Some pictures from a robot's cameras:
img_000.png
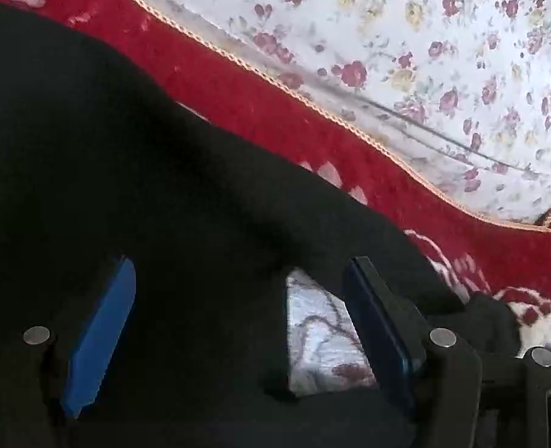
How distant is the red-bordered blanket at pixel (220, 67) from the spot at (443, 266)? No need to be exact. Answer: 30 cm
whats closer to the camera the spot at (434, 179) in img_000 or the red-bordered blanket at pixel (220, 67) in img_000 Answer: the red-bordered blanket at pixel (220, 67) in img_000
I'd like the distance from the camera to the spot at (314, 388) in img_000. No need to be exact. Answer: 21 cm
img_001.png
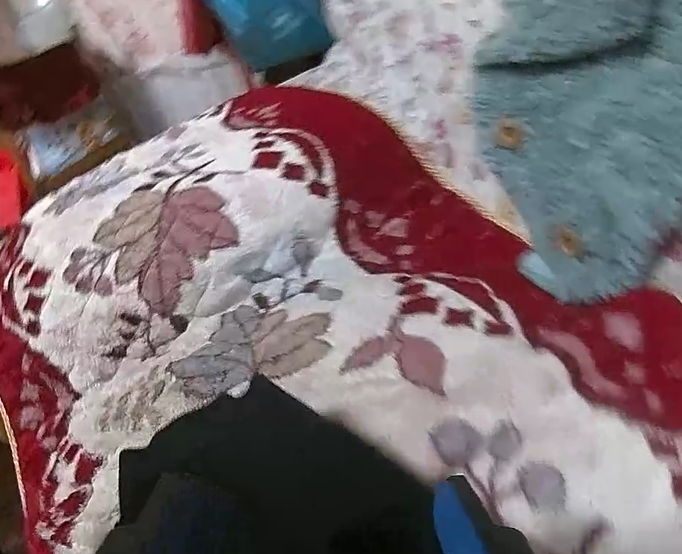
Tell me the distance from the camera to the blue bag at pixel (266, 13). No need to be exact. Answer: 81 cm
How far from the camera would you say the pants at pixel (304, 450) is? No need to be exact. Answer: 19 cm
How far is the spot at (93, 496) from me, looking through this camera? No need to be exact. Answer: 24 cm
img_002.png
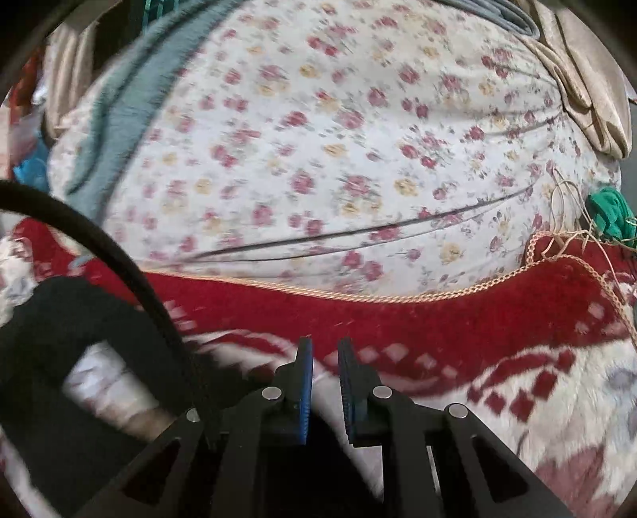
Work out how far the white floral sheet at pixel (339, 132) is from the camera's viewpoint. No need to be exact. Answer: 28 cm
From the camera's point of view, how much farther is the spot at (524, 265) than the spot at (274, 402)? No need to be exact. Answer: 16 cm
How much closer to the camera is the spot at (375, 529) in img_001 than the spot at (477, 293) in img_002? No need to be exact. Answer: 10 cm
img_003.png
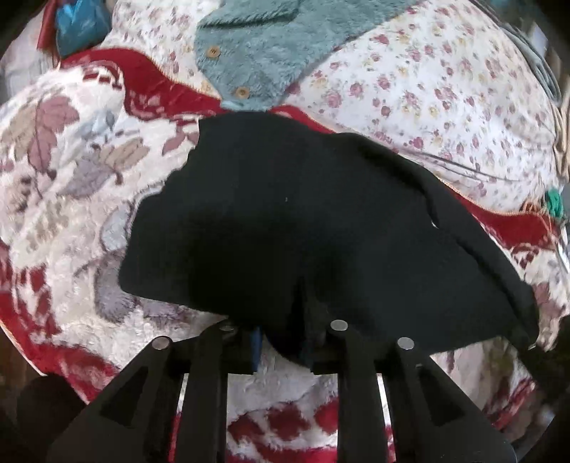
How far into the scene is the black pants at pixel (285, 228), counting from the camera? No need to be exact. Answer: 15 cm
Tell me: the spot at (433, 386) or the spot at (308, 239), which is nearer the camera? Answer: the spot at (433, 386)
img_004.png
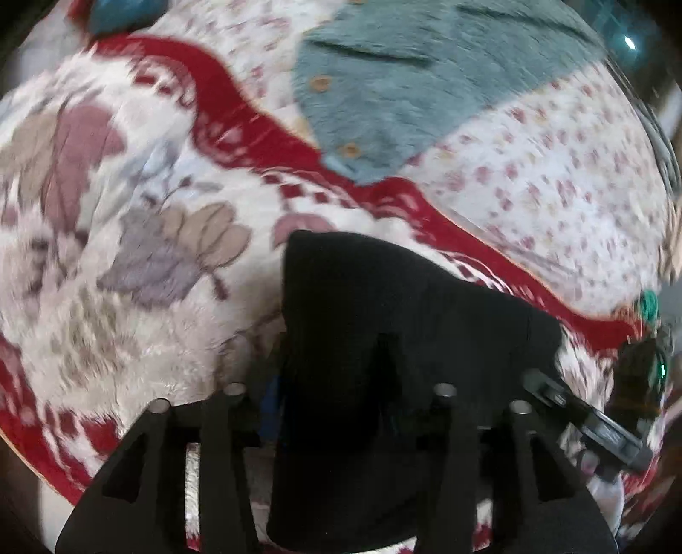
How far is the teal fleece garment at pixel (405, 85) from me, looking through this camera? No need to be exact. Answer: 29 cm
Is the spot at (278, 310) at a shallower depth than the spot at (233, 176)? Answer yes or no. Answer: yes
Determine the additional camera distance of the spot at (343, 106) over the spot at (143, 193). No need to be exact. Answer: 12 cm
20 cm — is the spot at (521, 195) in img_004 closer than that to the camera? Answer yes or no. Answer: no
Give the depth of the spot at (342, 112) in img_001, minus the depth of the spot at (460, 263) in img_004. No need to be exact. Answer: 21 cm
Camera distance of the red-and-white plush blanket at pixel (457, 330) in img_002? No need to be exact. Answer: 24 cm
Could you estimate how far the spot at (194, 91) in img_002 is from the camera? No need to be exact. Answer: 27 cm
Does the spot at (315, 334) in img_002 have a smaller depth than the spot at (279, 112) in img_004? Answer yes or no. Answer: yes
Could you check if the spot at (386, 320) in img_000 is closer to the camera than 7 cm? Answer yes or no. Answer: no
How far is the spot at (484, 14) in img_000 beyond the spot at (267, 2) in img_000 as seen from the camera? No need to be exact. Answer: 4 cm
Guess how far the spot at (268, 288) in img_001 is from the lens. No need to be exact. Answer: 42 cm
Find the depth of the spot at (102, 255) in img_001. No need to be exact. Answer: 41 cm
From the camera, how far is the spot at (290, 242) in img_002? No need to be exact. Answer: 28 cm
